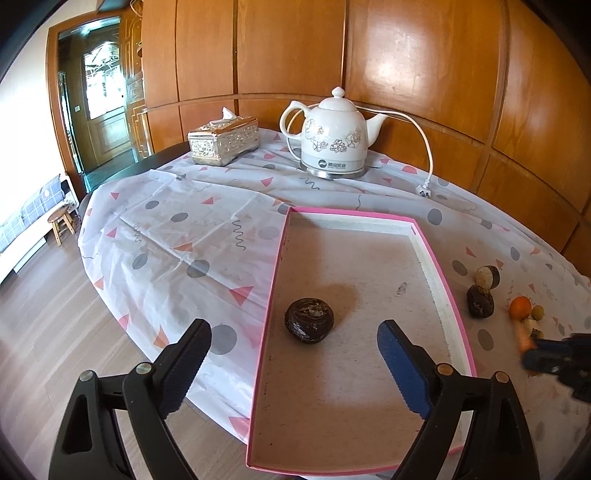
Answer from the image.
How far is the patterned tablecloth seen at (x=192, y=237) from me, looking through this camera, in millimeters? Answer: 303
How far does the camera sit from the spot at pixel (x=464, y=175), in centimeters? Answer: 40.9
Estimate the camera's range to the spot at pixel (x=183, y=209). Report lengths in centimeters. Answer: 36.2
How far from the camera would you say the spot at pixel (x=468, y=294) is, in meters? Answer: 0.218
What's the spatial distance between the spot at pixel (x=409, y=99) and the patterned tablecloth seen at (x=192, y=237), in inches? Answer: 21.2
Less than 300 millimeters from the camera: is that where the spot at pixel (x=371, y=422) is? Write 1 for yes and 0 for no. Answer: 1
